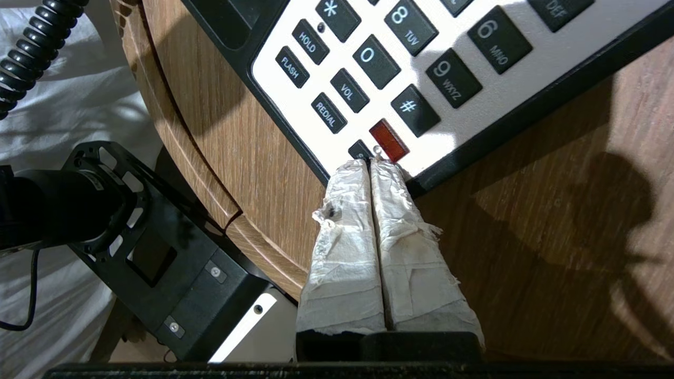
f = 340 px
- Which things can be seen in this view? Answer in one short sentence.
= A push-button phone, a wooden table, two taped gripper fingers, a coiled black cord, a black mechanical part and some white fabric.
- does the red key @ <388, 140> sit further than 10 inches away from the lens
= no
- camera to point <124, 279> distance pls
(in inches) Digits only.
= 16.9
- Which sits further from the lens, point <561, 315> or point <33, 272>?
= point <33, 272>
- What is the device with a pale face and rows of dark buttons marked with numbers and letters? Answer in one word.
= Telephone
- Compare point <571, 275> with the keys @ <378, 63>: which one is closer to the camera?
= keys @ <378, 63>
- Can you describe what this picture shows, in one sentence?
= A gripper with two fingers wrapped in worn white tape reaches toward the buttons of a desk phone on a round-edged wooden table.
